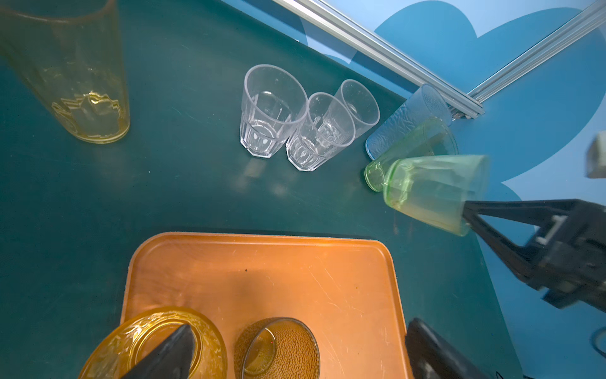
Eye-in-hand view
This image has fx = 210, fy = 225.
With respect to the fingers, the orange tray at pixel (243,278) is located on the left.
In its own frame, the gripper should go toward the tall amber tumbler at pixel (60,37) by 147 millimeters left and 118 millimeters up.
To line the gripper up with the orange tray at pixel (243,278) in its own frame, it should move 65 millimeters left and 99 millimeters down.
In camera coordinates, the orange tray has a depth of 258 millimeters.
